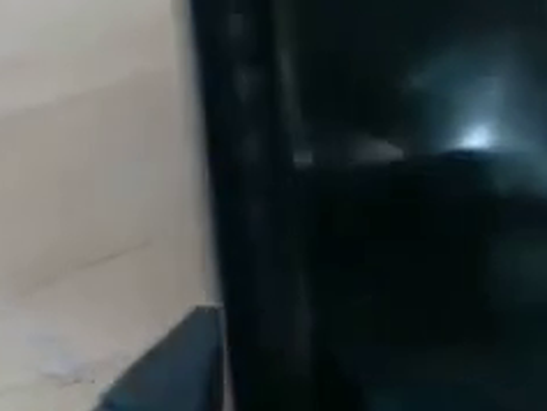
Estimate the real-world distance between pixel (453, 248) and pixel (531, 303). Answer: 1.7 centimeters
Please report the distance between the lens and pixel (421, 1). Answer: 12.1 centimeters
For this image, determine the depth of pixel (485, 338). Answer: 13.1 centimeters
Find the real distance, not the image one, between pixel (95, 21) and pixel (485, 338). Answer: 8.4 centimeters
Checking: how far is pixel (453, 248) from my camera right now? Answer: 12.8 centimeters
